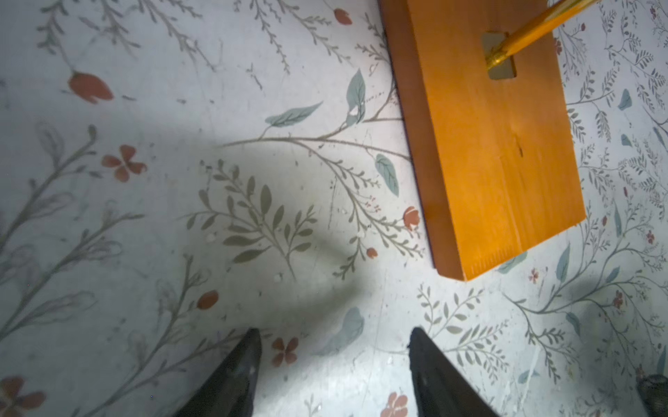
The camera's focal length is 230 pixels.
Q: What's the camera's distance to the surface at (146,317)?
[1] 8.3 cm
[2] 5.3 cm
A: [1] 8.3 cm
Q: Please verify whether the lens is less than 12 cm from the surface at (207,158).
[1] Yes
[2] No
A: [1] Yes
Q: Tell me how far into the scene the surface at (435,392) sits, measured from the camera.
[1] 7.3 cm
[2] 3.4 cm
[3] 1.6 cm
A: [1] 7.3 cm
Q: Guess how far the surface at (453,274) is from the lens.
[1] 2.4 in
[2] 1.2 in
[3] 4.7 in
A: [3] 4.7 in
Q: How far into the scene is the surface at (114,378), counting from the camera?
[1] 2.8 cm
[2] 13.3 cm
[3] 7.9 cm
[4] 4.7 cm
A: [3] 7.9 cm
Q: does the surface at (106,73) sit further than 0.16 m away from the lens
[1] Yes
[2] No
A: [2] No
